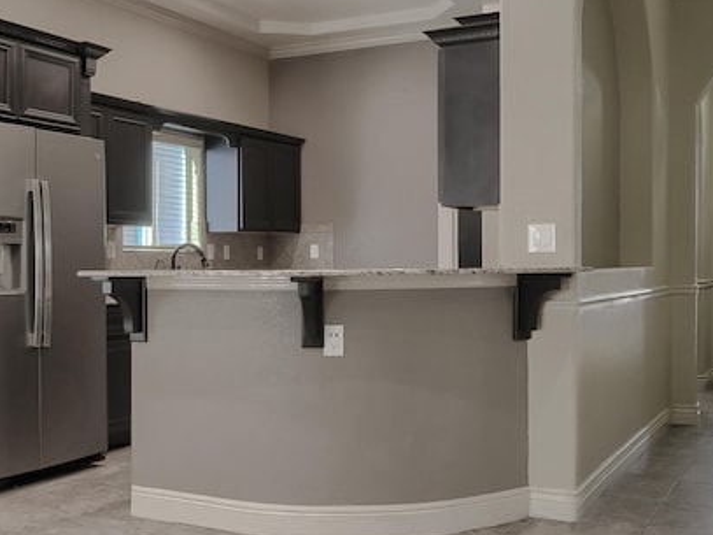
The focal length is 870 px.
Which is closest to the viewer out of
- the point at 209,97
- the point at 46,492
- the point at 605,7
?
the point at 46,492

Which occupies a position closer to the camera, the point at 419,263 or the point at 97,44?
the point at 97,44

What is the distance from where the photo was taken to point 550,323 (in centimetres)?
360

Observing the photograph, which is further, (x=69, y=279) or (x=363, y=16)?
(x=363, y=16)

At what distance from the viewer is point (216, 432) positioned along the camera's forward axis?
351cm

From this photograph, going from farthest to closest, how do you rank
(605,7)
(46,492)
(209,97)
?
(209,97), (605,7), (46,492)

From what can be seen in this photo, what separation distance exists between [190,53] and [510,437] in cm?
415

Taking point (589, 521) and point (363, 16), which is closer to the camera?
point (589, 521)

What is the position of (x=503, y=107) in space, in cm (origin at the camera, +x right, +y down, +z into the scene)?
(63, -68, 373)

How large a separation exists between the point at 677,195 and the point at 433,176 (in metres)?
1.83

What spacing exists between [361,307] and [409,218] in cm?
359

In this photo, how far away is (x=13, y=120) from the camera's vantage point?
14.2 ft

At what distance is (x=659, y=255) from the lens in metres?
5.45

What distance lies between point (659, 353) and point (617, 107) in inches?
60.6

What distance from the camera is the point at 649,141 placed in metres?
5.24

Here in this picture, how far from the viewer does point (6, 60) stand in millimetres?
4279

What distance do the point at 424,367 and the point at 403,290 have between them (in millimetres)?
314

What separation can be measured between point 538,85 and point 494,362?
1175 mm

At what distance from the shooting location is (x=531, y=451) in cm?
363

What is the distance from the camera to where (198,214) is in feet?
22.1

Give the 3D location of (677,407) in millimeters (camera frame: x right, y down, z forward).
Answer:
(2125, 928, 5777)

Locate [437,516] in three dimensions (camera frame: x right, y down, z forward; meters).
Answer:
(0.31, 0.96, 3.38)

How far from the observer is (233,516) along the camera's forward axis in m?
3.45
